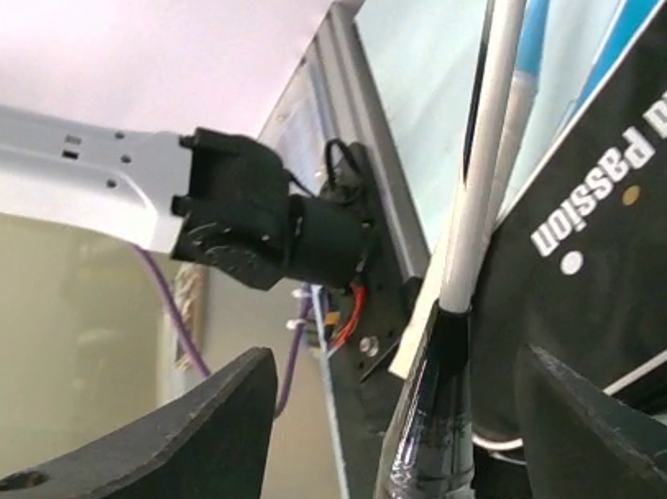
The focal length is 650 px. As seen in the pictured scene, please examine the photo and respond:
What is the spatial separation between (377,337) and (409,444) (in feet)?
0.999

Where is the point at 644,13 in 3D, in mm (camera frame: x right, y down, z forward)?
(140, -107, 281)

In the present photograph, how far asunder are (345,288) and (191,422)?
0.389 metres

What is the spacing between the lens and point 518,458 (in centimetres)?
27.7

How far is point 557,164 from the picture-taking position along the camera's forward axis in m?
0.295

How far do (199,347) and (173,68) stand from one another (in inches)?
13.08

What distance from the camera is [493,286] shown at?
31.0 cm

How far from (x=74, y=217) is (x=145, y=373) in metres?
0.739

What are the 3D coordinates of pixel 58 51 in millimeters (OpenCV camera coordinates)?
(-282, -204, 704)

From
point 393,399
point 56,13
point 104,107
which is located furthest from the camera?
point 104,107

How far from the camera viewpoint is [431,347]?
0.440ft

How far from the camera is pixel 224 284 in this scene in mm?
797

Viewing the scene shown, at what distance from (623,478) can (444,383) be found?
0.064 metres

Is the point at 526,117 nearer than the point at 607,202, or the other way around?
the point at 607,202

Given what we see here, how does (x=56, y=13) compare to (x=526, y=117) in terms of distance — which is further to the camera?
(x=56, y=13)

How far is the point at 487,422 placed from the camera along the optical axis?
282mm

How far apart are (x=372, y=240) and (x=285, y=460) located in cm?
21.1

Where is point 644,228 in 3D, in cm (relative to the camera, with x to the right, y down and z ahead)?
(12.2, -0.8, 24.2)

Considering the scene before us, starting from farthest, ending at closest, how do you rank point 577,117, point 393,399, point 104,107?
point 104,107, point 393,399, point 577,117

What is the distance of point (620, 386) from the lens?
23.5 centimetres

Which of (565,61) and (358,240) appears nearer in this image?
(565,61)

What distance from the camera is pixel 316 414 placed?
0.514 m

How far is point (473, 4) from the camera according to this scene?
1.482ft
